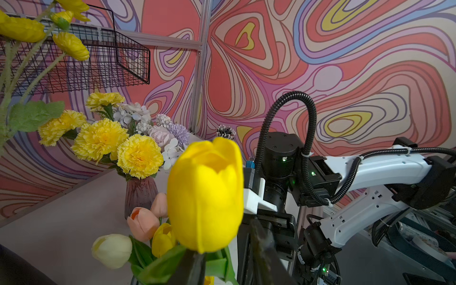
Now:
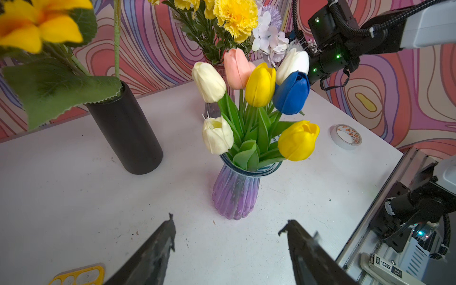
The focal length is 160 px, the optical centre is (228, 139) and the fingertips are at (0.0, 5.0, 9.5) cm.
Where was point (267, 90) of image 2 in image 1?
[169, 247]
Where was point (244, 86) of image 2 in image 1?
[150, 238]
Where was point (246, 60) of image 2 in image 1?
[151, 216]
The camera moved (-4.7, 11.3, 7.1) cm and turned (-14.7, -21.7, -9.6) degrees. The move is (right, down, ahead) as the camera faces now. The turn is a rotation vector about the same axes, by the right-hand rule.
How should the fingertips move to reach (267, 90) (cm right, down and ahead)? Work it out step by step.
Same point in image 1: (169, 247)
Lens distortion: small, but non-square pixels can throw off triangulation
Depth ≈ 17.2 cm
Right of the camera ≈ 4.2 cm
Down from the camera ≈ -5.0 cm
Offset = (right, down, depth) - fingertips = (4.2, -5.0, 17.2) - (0.0, 5.0, 9.5) = (4.2, -10.0, 7.7) cm
Would closing now pinch that exact spot? no
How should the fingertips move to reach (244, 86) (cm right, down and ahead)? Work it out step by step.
Same point in image 1: (150, 238)
Lens distortion: small, but non-square pixels can throw off triangulation
Depth ≈ 19.6 cm
Right of the camera ≈ 1.9 cm
Down from the camera ≈ -6.2 cm
Offset = (right, down, depth) - fingertips = (1.9, -6.2, 19.6) - (0.0, 5.0, 9.5) = (1.9, -11.2, 10.1) cm
Would closing now pinch that exact spot? no
